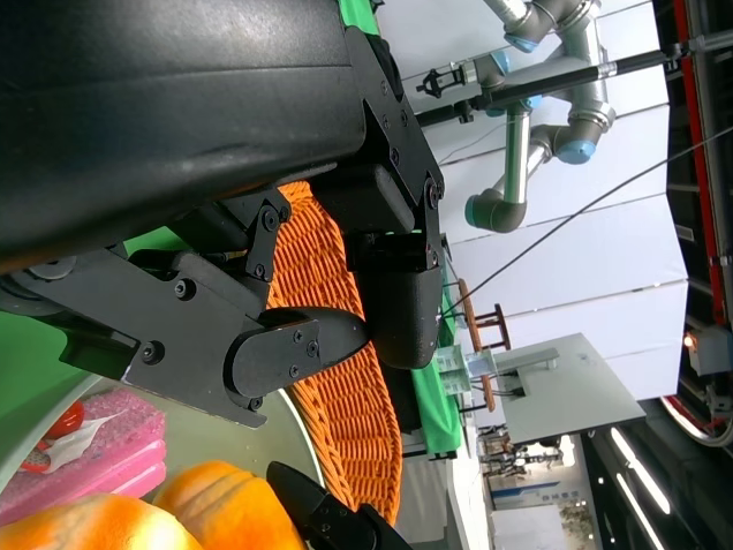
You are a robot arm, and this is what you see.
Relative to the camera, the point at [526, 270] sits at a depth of 1.97 meters.
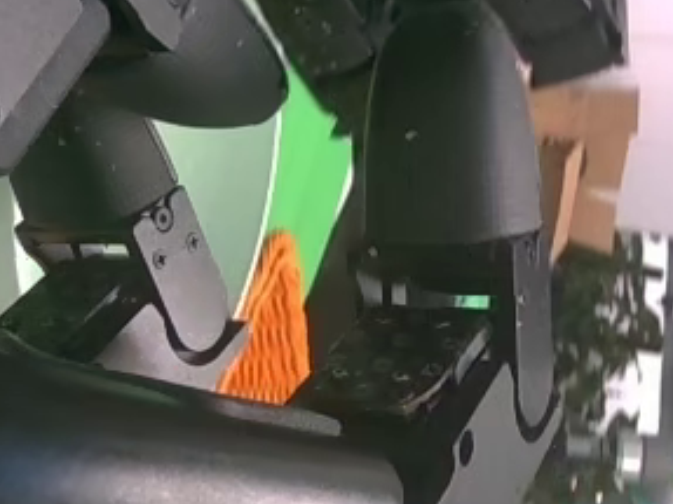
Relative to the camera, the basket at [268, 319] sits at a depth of 0.52 meters.
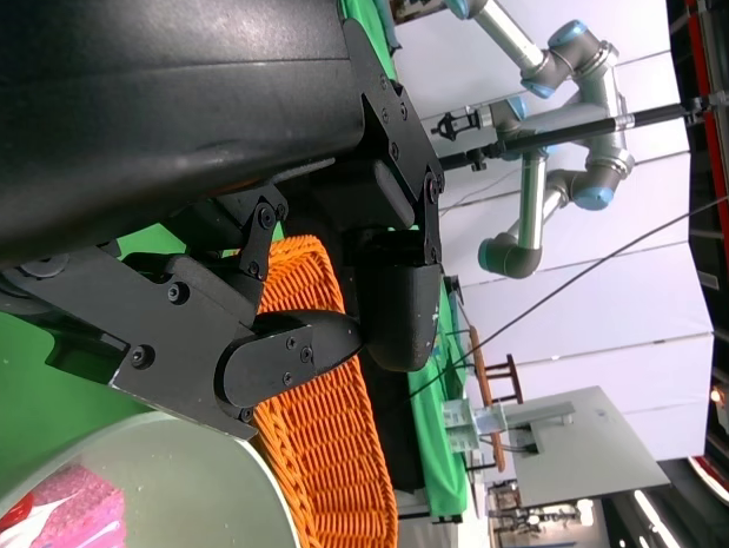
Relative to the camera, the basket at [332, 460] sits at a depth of 0.44 meters.
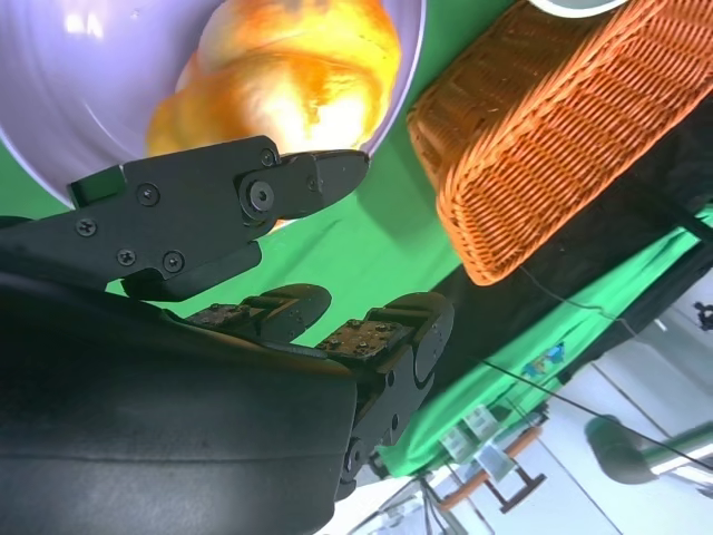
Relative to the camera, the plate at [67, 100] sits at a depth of 0.18 meters.
